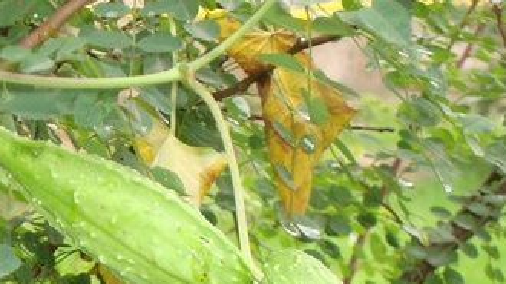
1. Check whether the distance from the camera to the fruit stem at pixel (x=232, y=168) is below 0.3 m. True or false?
False
2. Range to the spot at (x=174, y=274)?
0.608 m
3. I need to know: is the spot at (x=333, y=92) nearer the camera than the spot at (x=65, y=171) is? True or false?
False
4. I'd like the distance from the camera to the spot at (x=68, y=189).
0.622 m
5. The fruit stem at pixel (x=232, y=168) and the spot at (x=65, y=171): distance?
0.047 m
6. If you measured straight from the spot at (x=174, y=274) to the spot at (x=68, y=189) with a ruler, what would you get?
0.040 m
